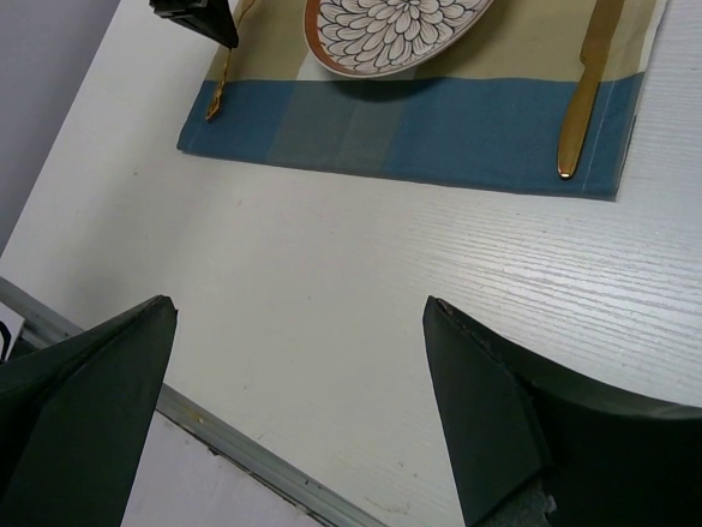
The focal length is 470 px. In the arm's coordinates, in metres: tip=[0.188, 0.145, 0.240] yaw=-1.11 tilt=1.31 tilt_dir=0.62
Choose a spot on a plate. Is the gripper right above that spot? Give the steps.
Plate: pixel (408, 1)
Going straight down, the gripper lands at: (473, 382)
Error right in the image ≈ -0.015 m
Error up in the image ≈ 0.361 m
Image right, in the arm's axes = (cos(yaw), sin(yaw)) = (cos(-1.11), sin(-1.11)) = (0.445, -0.896)
Image up, in the arm's axes = (-sin(yaw), cos(yaw)) = (0.896, 0.445)
Move = error right · image right + error up · image up = -0.015 · (0.445, -0.896) + 0.361 · (0.896, 0.445) = (0.317, 0.174) m
Target = tip + move = (0.188, 0.145) + (0.317, 0.174) = (0.505, 0.319) m
Distance to move = √(0.317² + 0.174²) = 0.362 m
Lined up (within 0.02 m)? 0.362 ≥ 0.02, so no
